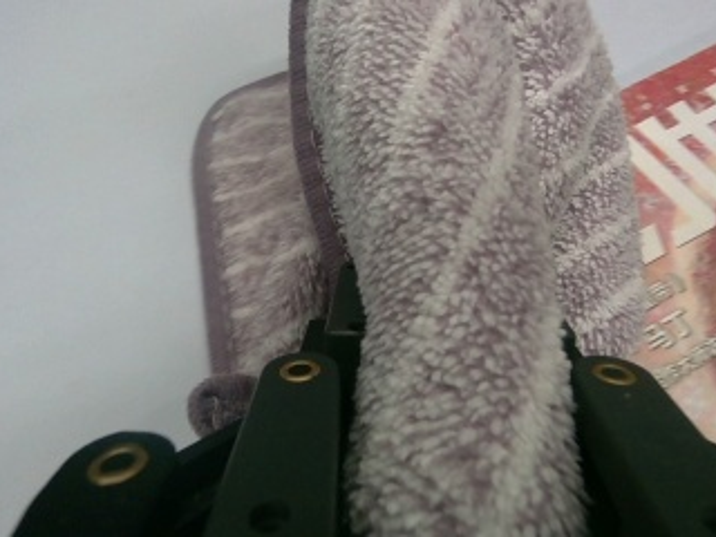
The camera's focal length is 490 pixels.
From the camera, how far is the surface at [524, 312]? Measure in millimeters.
68
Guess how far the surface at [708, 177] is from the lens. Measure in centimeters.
13.7
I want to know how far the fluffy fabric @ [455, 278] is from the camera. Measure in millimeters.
68
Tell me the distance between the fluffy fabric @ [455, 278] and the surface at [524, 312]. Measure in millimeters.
11
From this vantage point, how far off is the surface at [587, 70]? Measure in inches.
4.1
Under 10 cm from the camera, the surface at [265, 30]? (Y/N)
N
